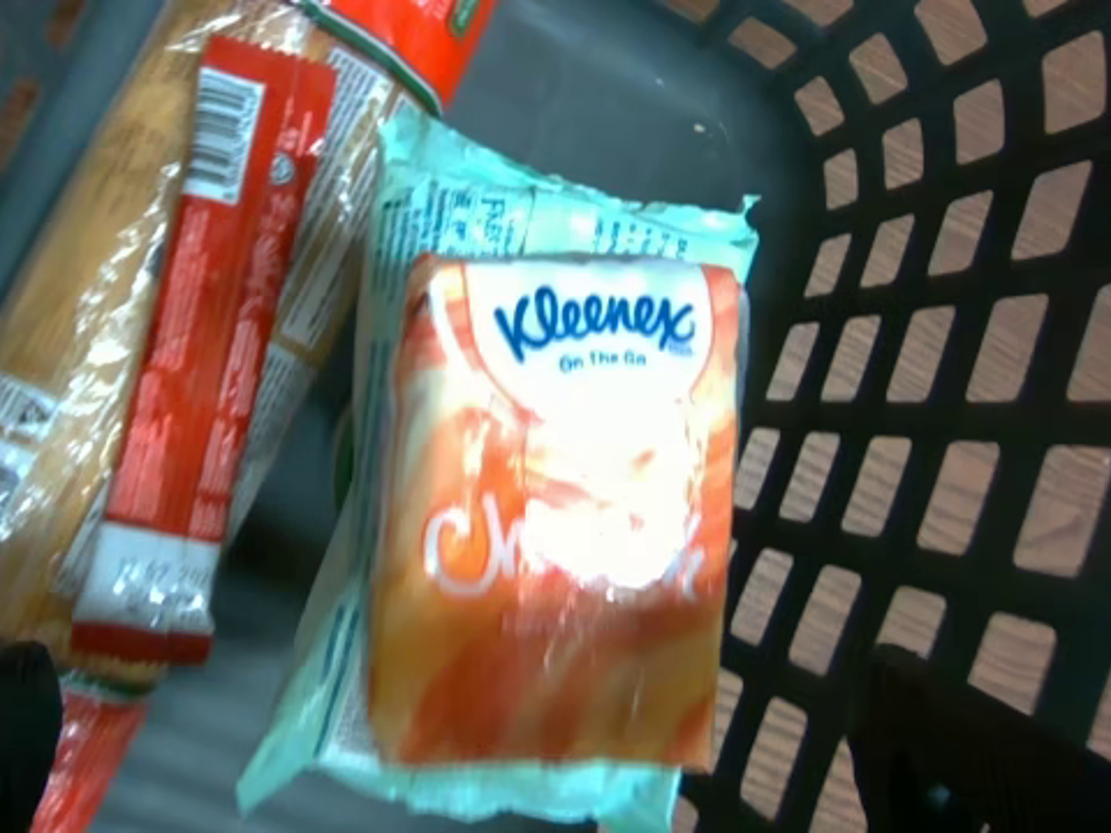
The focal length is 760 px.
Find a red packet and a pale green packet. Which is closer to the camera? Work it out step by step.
Red packet: at (265, 96), depth ≈ 19.0 cm
Pale green packet: at (466, 204), depth ≈ 13.2 cm
Depths: 13.2 < 19.0
Closer to the camera: pale green packet
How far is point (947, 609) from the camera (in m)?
0.159
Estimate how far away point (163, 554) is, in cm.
18.6
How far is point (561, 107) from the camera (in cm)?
24.7
